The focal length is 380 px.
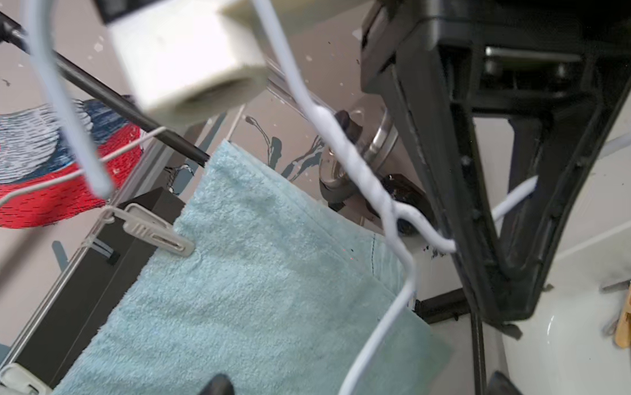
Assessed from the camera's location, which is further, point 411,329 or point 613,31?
point 411,329

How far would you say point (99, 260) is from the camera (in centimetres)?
53.1

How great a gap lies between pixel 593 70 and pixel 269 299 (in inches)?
12.76

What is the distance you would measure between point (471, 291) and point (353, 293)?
276mm

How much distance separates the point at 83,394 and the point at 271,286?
159mm

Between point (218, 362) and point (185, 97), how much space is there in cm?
31.7

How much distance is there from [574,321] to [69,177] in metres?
0.667

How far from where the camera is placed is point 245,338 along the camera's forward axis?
0.372m

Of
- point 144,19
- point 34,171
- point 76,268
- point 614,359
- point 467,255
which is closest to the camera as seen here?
point 144,19

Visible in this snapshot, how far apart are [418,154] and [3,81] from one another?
0.688m

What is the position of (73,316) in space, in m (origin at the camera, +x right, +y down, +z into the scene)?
(-0.281, 0.129, 0.498)

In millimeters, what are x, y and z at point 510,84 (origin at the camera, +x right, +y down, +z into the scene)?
(54, -30, 100)

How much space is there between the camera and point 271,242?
1.197 feet

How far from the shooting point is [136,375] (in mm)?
337

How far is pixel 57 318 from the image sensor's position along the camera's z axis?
487 mm

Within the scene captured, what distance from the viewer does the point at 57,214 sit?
576 mm

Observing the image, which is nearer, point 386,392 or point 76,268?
point 386,392

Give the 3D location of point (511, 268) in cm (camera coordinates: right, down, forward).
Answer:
(5.7, 1.9, 10.7)

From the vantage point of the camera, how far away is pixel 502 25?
0.088 m

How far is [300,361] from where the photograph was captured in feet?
1.306

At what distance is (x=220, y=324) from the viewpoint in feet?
1.183

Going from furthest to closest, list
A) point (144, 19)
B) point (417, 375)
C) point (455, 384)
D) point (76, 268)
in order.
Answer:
point (76, 268) > point (455, 384) > point (417, 375) > point (144, 19)
